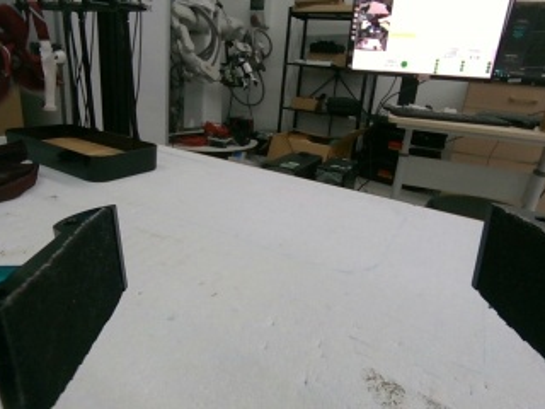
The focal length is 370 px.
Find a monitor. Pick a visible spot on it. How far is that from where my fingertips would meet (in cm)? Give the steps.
Where the fingertips would meet: pixel (288, 225), depth ≈ 11.2 cm
Monitor: pixel (416, 38), depth ≈ 155.2 cm
Forward = object depth − fingertip depth = 155.2 − 11.2 = 144.0 cm
Right of the fingertips ≈ 65.6 cm
Down from the fingertips ≈ -70.3 cm
Distance = √(forward² + right² + down²) = √(144.0² + 65.6² + (-70.3)²) = 173.2 cm
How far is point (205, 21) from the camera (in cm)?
276.3
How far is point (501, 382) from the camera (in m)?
0.18
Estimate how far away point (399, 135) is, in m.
2.65
